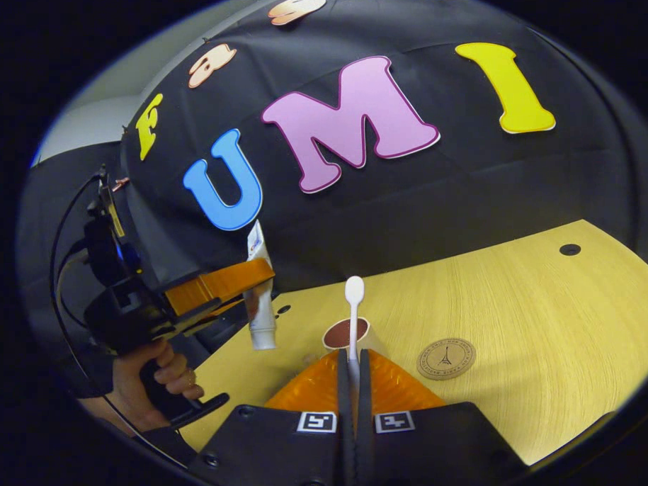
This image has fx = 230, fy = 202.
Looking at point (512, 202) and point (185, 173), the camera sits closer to point (512, 202).
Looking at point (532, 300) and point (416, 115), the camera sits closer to point (532, 300).
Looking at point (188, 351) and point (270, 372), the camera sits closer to point (270, 372).
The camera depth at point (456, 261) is 0.506 meters.
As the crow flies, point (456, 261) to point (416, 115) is 0.411 meters.
